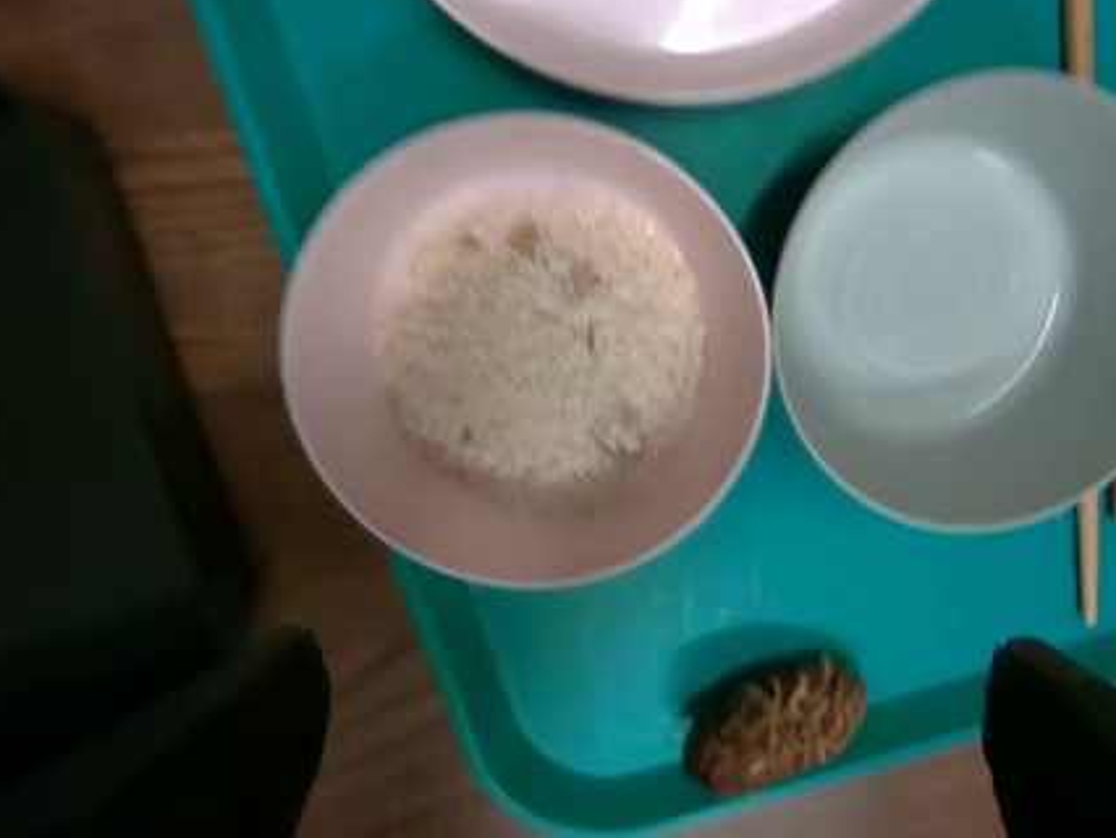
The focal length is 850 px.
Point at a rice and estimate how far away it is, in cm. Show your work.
Location: (543, 318)
Opposite edges: (432, 455), (656, 231)
Span in pixels = sqrt((656 - 432)**2 + (455 - 231)**2) = 317 px
Real span ~ 9.2 cm
Depth = focal length * real span / span in pixels = 850 * 9.2 / 317 = 24.7 cm
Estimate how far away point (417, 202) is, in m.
0.230
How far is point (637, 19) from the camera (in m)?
0.234
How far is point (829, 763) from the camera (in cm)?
28.9
